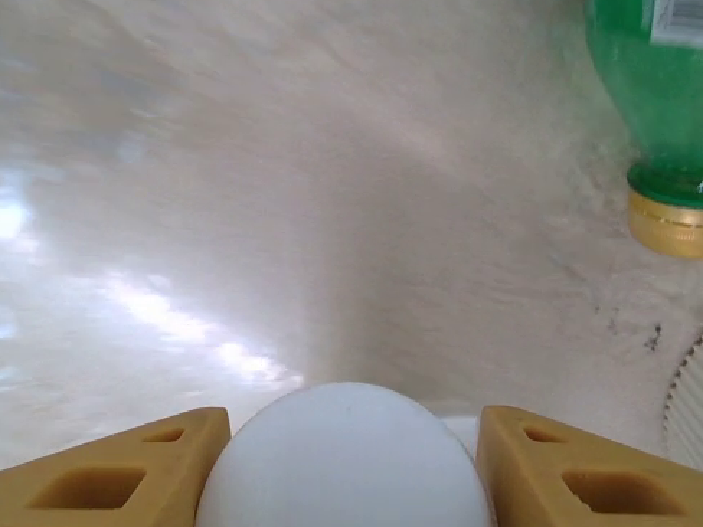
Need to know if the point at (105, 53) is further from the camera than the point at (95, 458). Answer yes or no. Yes.
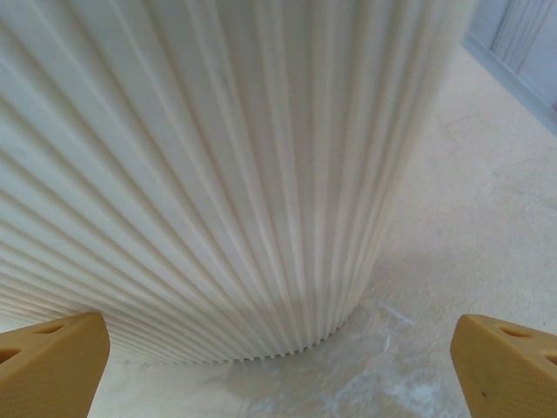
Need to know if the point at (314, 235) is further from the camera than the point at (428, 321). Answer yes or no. No.
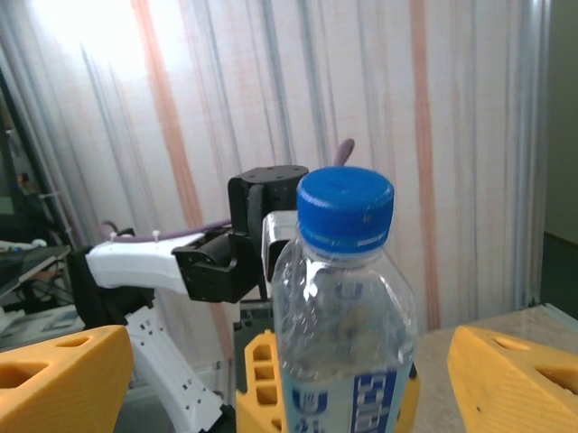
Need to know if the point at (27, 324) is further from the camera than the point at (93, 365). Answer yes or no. Yes.
